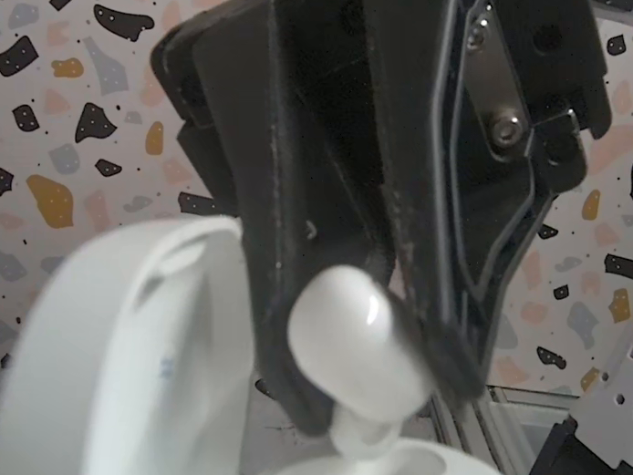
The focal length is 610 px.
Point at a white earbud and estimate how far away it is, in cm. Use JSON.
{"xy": [352, 343], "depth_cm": 7.5}
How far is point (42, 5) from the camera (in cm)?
62.2
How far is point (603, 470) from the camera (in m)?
0.39
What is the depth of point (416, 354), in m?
0.08
